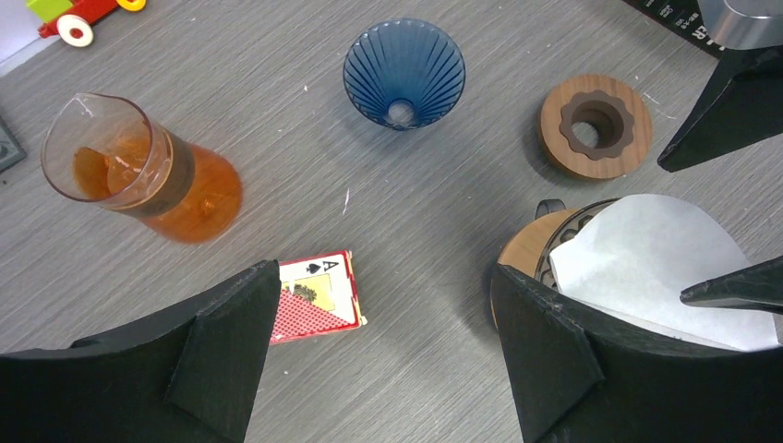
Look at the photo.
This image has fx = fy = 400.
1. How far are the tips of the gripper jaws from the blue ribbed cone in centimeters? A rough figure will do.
25 cm.
